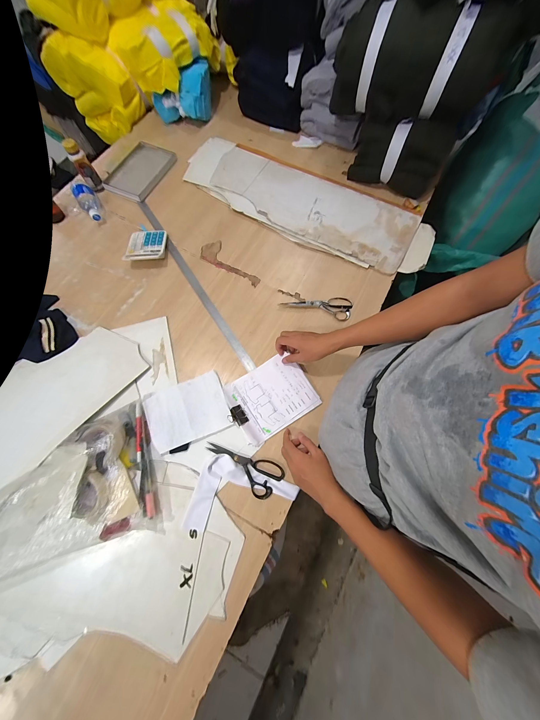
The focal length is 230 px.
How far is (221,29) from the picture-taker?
0.926 meters

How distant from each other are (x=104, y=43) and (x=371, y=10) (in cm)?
87.8

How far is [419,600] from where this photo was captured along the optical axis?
29.2 centimetres

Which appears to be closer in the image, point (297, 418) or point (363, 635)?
point (297, 418)

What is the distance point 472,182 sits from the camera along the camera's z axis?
1008 millimetres

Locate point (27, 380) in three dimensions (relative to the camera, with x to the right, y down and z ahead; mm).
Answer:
(-628, 53, 605)

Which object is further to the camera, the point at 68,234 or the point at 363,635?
the point at 363,635

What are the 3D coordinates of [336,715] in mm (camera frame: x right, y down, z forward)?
(229, 1222, 802)

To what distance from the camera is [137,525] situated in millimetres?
505

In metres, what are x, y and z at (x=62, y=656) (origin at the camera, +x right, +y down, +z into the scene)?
(-0.393, 0.562, 0.441)

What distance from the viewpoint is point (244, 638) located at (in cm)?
105.9

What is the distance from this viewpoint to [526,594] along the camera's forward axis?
157mm

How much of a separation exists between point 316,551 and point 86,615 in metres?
1.055

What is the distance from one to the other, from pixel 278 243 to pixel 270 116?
24.05 inches

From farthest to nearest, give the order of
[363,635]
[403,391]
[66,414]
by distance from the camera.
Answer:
[363,635], [66,414], [403,391]

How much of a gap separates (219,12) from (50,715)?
2.013 m

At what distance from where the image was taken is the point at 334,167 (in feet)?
2.844

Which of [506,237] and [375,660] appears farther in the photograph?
[506,237]

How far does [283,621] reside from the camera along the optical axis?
3.580ft

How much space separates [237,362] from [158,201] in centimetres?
64.5

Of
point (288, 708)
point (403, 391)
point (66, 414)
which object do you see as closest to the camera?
point (403, 391)

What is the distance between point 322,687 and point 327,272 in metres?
1.565

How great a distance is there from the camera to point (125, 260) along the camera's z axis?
724 millimetres
